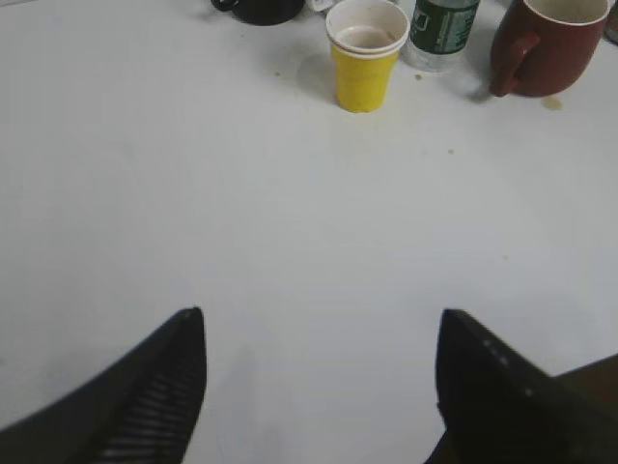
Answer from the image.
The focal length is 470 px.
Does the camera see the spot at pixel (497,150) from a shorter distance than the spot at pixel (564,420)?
no
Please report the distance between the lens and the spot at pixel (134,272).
0.366 m
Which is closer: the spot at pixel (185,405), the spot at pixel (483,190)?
the spot at pixel (185,405)
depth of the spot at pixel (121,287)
0.359 m
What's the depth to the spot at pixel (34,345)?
0.336 m
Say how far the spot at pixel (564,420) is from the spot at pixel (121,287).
0.339 m
